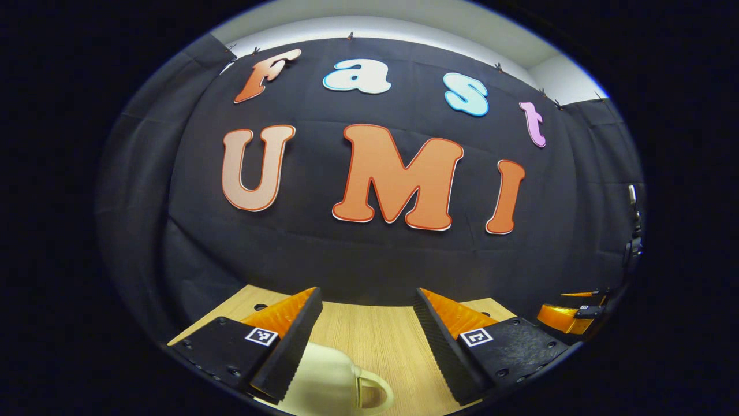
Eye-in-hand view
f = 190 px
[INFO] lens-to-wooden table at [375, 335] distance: 49.2 cm
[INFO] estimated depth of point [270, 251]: 53.9 cm
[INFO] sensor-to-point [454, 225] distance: 52.4 cm
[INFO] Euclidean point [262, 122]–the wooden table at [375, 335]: 88.7 cm
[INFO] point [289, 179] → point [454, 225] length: 51.4 cm
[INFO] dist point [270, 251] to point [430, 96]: 77.2 cm
